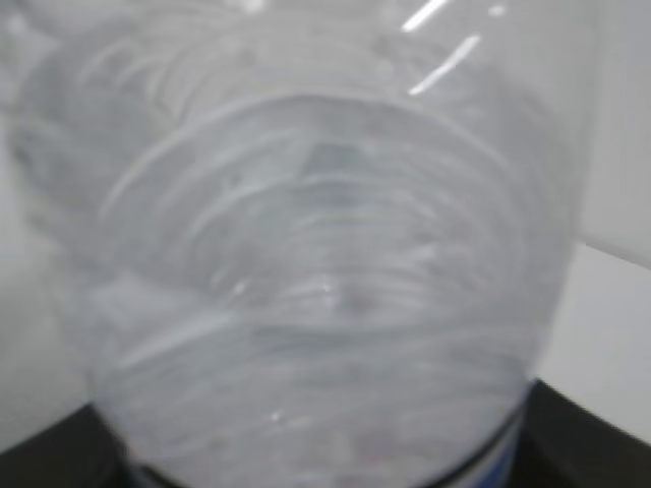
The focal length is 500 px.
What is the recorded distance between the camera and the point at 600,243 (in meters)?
0.474

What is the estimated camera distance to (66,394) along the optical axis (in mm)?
281

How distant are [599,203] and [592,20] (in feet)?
0.534

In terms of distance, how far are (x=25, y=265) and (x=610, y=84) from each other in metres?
0.447

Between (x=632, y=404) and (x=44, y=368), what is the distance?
0.379m

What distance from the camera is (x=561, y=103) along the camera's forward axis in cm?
39.7

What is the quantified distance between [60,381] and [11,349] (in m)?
0.039

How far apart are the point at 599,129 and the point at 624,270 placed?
0.444ft

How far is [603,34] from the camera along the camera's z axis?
36.9 centimetres

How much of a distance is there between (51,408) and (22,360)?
38mm

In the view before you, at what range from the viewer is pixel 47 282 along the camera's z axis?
0.336 m

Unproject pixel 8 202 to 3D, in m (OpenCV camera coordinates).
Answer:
(-0.244, -0.018, 0.385)

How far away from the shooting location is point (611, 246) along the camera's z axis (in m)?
0.471

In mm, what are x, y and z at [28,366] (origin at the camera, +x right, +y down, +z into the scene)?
(-172, 81, 290)

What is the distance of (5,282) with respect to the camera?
33.1 centimetres

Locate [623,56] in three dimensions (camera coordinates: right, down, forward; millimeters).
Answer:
(219, -126, 373)

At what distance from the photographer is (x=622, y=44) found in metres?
0.369

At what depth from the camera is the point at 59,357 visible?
29.8 centimetres
